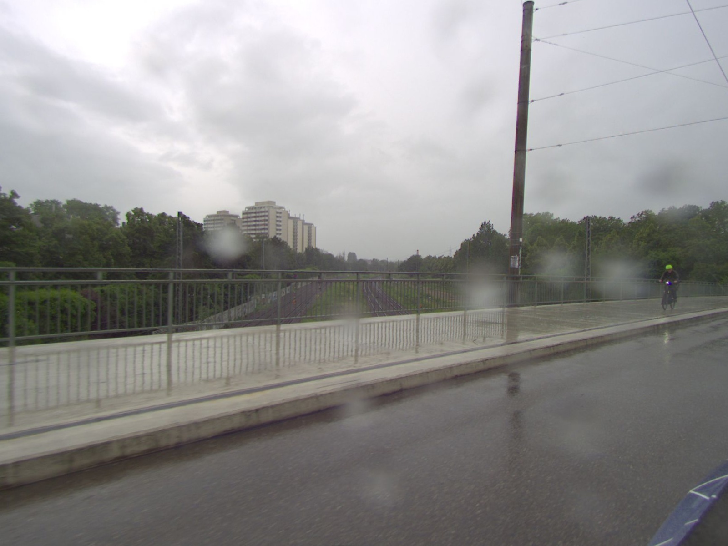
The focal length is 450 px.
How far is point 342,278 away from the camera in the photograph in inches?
439

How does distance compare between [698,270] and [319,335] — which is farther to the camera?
[698,270]

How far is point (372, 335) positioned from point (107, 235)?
2519 inches

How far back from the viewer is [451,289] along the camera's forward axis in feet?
47.0

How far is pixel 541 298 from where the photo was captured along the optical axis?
18563 mm

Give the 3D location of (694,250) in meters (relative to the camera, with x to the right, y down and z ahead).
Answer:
(46.44, -3.03, 66.02)

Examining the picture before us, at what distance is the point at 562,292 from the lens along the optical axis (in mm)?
19782

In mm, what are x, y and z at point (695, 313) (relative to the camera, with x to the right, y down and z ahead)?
(11778, 1392, 16744)

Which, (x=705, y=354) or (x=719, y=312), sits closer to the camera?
(x=705, y=354)

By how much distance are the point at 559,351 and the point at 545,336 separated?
580mm

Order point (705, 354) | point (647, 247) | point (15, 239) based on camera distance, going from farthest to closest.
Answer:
point (647, 247) → point (15, 239) → point (705, 354)

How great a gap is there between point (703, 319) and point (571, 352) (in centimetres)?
1104

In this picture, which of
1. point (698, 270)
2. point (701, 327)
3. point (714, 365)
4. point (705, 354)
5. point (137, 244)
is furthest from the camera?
point (137, 244)

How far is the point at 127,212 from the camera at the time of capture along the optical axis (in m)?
69.9

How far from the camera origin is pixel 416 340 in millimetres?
8412

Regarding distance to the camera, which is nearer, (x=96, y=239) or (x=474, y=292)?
(x=474, y=292)

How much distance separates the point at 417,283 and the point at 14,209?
45993mm

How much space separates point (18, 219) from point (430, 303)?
47.3 metres

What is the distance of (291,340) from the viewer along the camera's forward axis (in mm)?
8076

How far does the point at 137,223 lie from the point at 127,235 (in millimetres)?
2443

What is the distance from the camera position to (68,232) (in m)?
51.6

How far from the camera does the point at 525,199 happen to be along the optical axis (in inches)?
694

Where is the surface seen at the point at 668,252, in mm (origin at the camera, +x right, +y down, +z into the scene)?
(42805, -2776, 65919)
